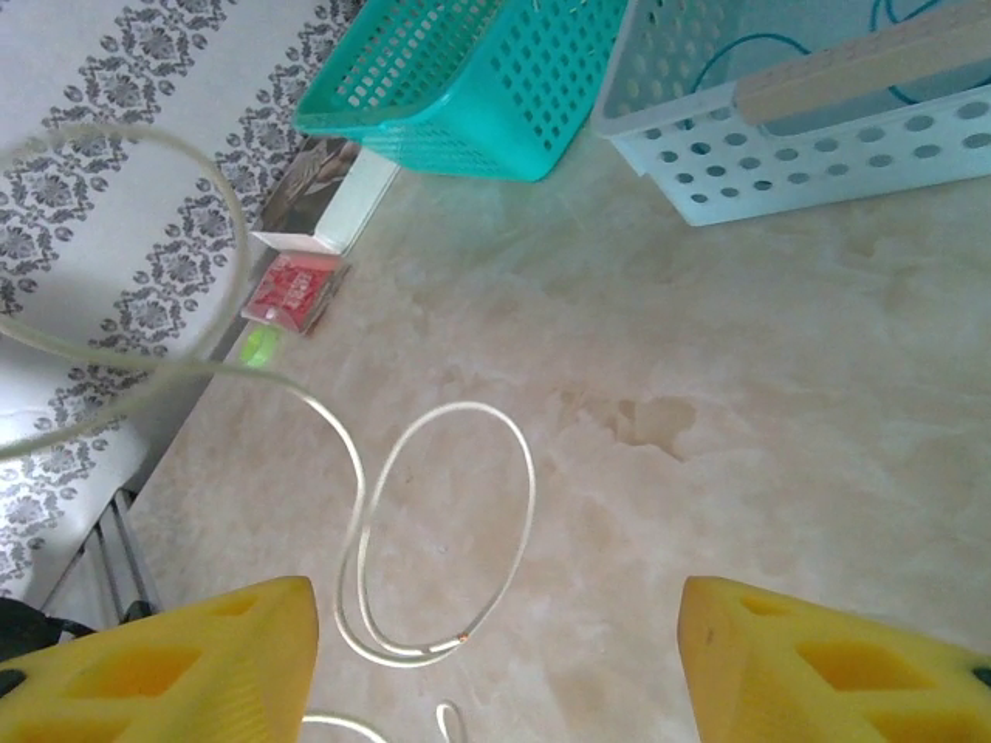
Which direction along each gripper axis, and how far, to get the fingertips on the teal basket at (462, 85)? Left: 1.7 cm; up: 7.2 cm; forward: 29.0 cm.
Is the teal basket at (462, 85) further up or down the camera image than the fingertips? Up.
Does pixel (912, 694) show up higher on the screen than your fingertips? No.
